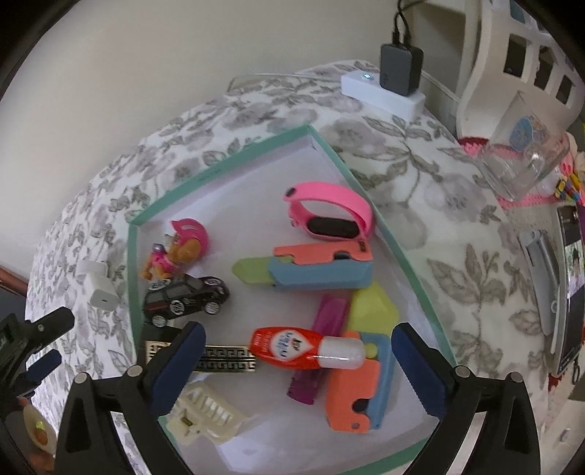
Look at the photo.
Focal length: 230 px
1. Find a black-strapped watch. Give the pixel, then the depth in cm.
can't see any black-strapped watch
